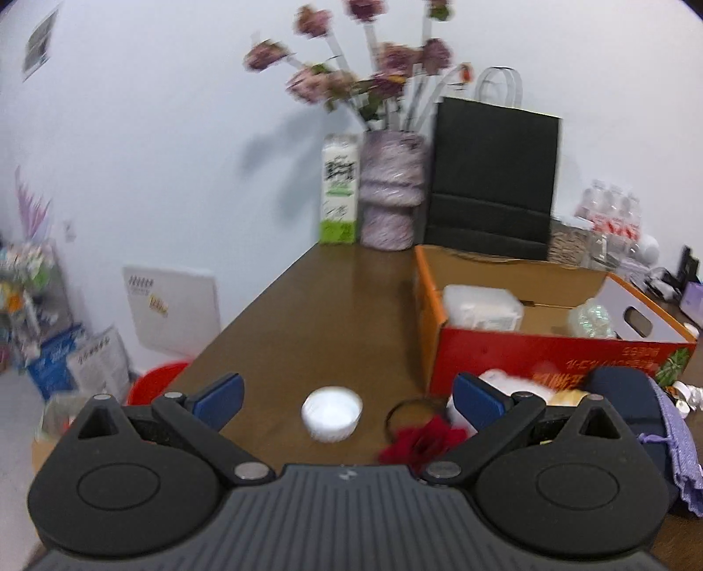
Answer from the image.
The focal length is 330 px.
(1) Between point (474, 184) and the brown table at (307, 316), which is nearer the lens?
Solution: The brown table at (307, 316)
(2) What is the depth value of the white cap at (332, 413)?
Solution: 8.8 in
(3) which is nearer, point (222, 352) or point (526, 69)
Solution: Point (222, 352)
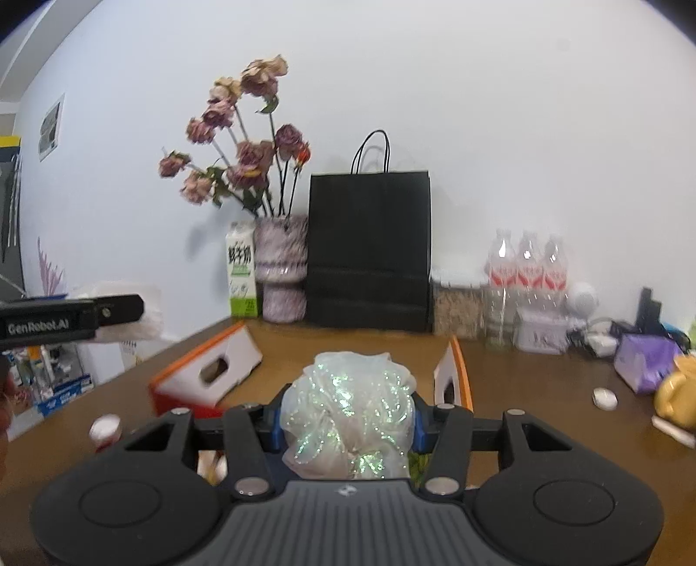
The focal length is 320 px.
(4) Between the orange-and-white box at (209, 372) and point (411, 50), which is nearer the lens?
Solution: The orange-and-white box at (209, 372)
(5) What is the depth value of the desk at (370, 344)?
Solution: 18.7 in
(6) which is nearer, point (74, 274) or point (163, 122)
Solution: Point (163, 122)
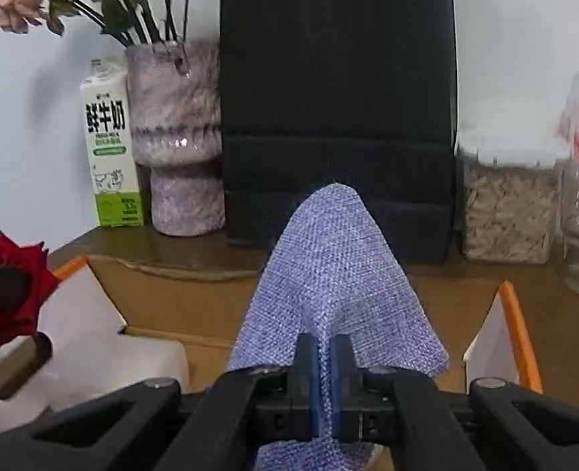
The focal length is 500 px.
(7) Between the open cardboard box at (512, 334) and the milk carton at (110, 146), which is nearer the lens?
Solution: The open cardboard box
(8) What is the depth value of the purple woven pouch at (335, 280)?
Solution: 6.3 in
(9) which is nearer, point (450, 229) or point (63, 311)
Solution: Point (63, 311)
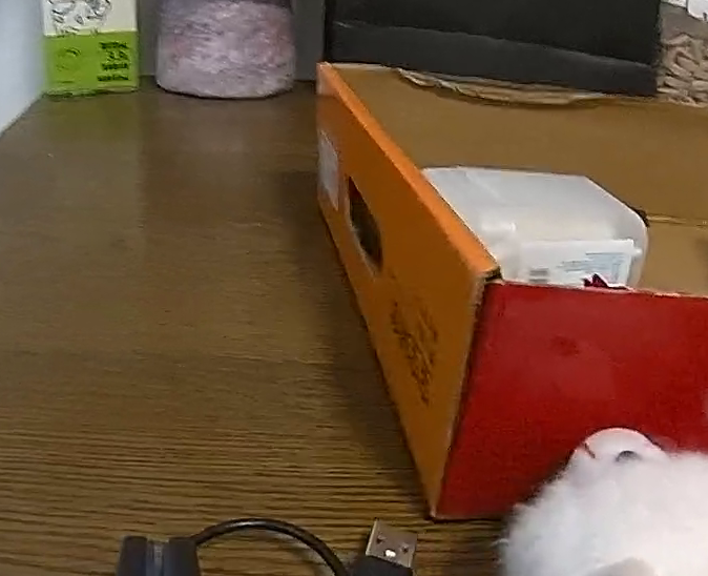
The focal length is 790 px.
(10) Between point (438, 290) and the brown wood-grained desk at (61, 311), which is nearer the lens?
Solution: Point (438, 290)
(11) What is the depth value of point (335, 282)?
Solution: 12.8 in
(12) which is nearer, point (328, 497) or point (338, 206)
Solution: Point (328, 497)
